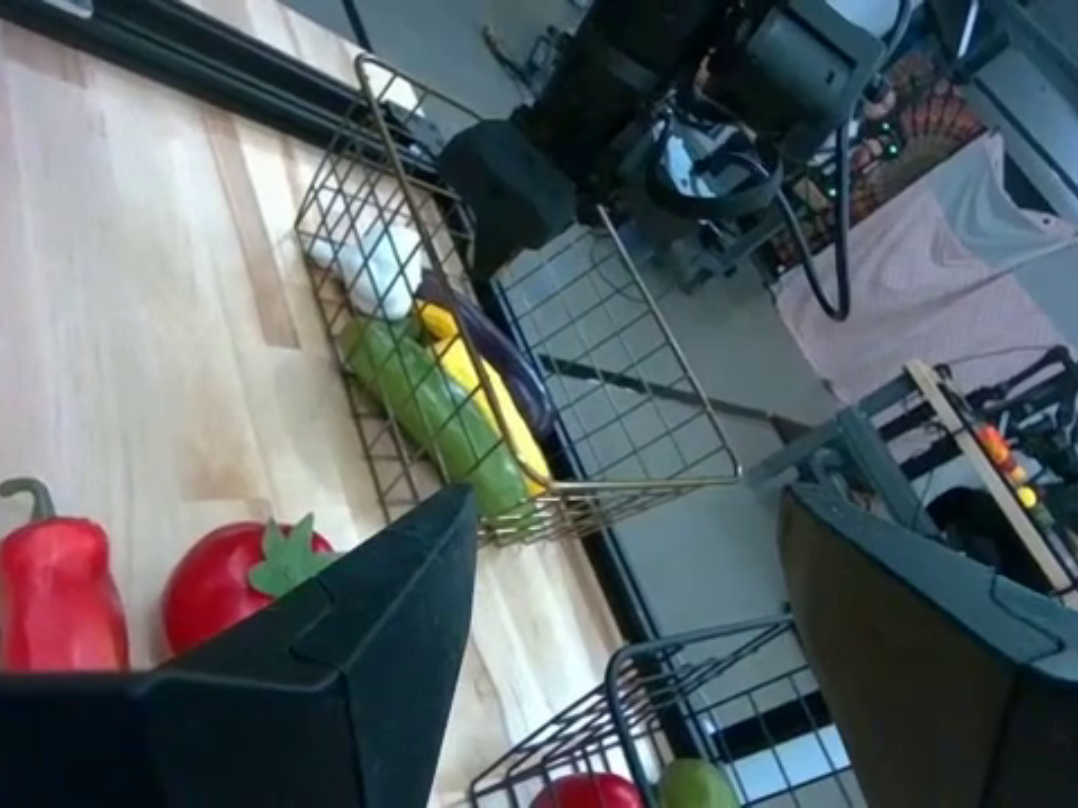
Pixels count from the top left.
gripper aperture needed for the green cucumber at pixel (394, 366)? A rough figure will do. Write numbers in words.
four centimetres

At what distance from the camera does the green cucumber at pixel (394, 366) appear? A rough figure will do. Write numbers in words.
forty-two centimetres

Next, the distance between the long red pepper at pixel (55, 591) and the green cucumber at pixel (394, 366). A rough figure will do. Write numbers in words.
twenty-one centimetres

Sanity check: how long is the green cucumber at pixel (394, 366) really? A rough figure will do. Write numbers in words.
fourteen centimetres

